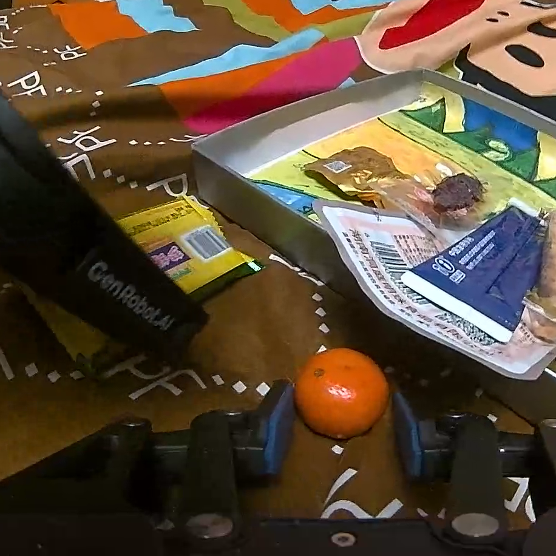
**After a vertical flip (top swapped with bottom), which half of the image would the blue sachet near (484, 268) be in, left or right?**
right

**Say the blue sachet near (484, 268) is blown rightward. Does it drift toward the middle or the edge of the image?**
the edge

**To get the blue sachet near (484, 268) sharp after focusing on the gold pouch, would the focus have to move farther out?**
no

